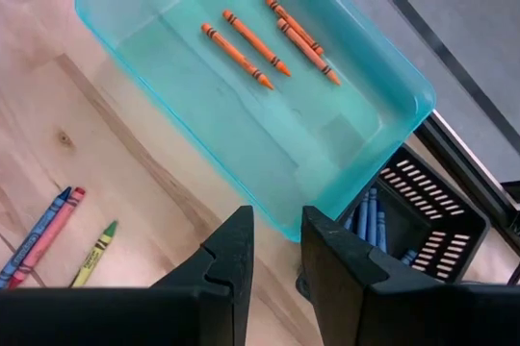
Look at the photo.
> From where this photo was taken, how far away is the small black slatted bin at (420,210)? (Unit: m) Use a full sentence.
The picture puts the small black slatted bin at (420,210) at a depth of 0.311 m.
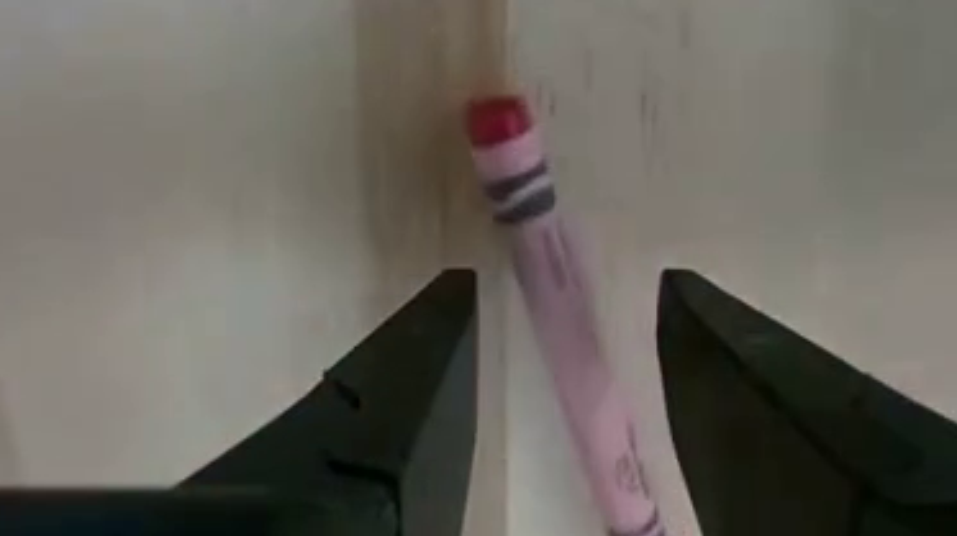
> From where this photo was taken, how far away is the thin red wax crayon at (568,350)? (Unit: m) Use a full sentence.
The picture puts the thin red wax crayon at (568,350) at a depth of 0.122 m.
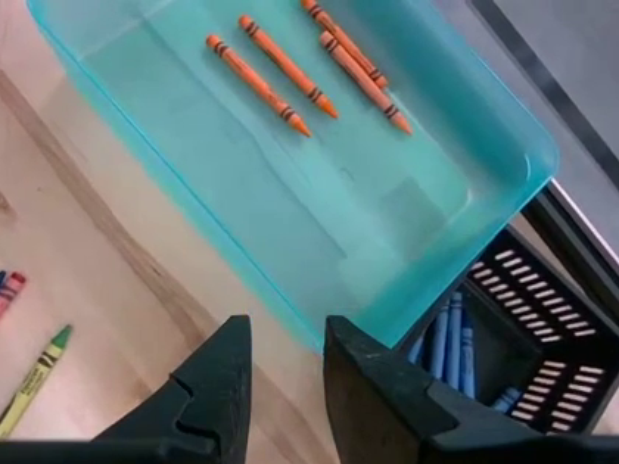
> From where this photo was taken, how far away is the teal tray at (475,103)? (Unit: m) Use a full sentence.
The picture puts the teal tray at (475,103) at a depth of 0.298 m.
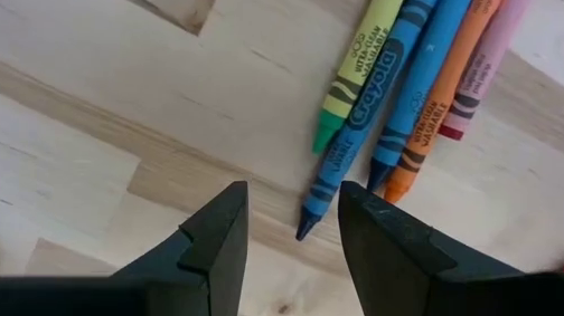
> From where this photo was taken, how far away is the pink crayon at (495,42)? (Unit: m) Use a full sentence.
The picture puts the pink crayon at (495,42) at a depth of 0.108 m.
